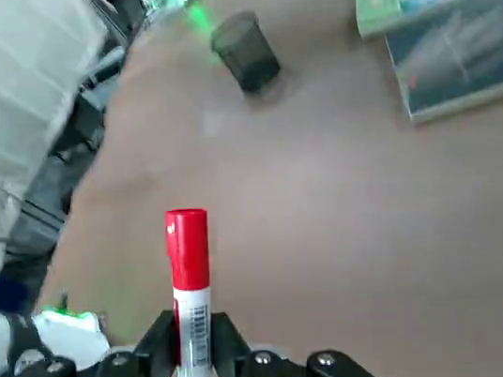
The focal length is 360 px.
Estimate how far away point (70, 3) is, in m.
1.73
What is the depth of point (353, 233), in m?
0.41
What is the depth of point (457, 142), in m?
0.40
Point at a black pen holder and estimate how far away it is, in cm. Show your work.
Position in the image: (245, 53)
Edges: (226, 66), (264, 38)
Size in pixels = √((264 − 226)² + (66 − 38)²) = 47 px
True size ≈ 7.8 cm
Depth = focal length × true size / size in pixels = 360 × 7.8 / 47 = 59.7 cm
